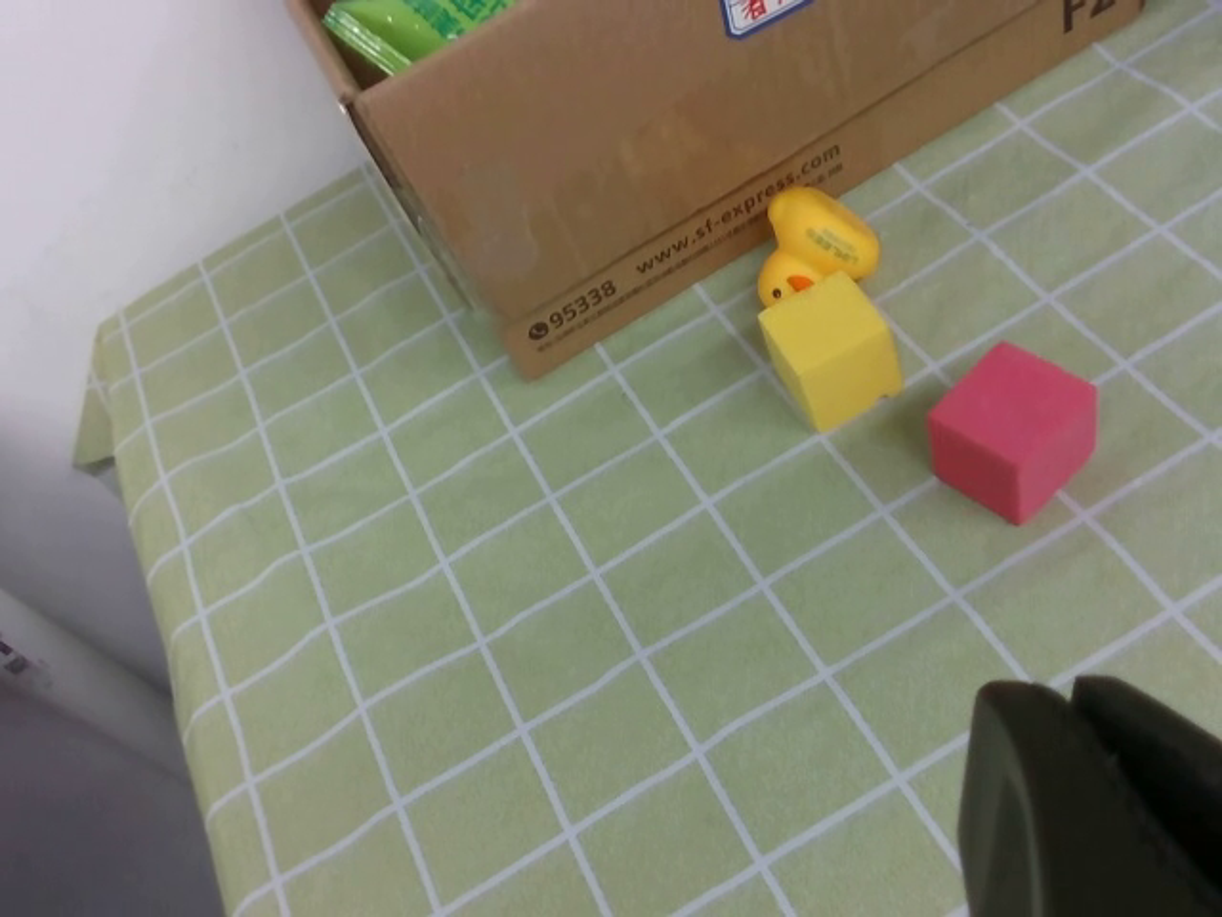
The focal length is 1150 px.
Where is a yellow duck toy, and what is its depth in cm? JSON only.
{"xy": [825, 239], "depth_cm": 44.1}
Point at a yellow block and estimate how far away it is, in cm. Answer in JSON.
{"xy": [829, 339], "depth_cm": 41.5}
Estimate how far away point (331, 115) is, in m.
0.607
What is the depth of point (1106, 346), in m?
0.424
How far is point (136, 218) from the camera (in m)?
0.603
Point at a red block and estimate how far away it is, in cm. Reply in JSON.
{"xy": [1012, 430], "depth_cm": 37.2}
